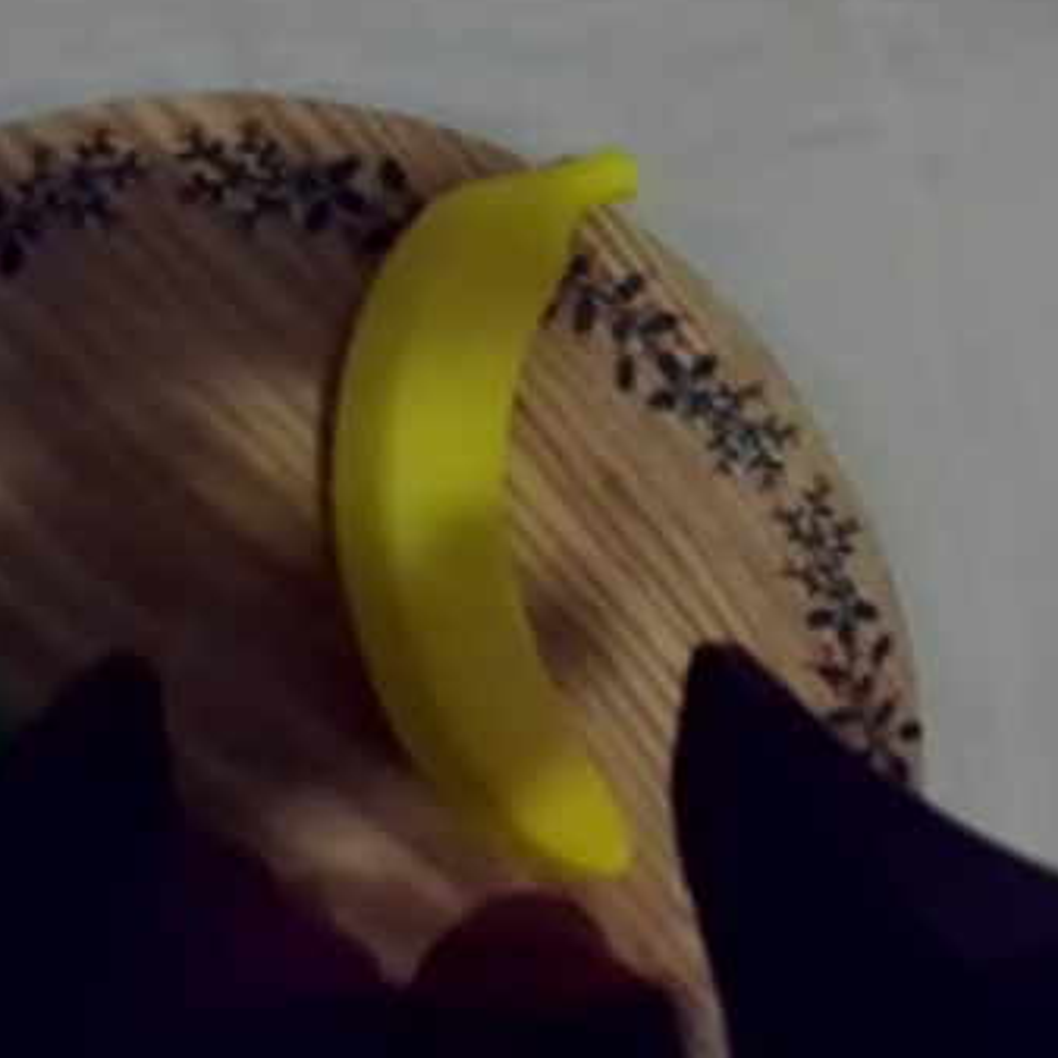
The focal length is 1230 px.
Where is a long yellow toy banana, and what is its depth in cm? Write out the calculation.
Location: (469, 277)
Endpoints: (480, 816), (486, 179)
Apparent size = sqrt((486 - 480)**2 + (816 - 179)**2) = 637 px
Actual size ~ 11.7 cm
Depth = focal length * actual size / apparent size = 1230 * 11.7 / 637 = 22.6 cm
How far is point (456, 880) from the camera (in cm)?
24.0
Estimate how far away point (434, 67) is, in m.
0.252
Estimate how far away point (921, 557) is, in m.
0.282
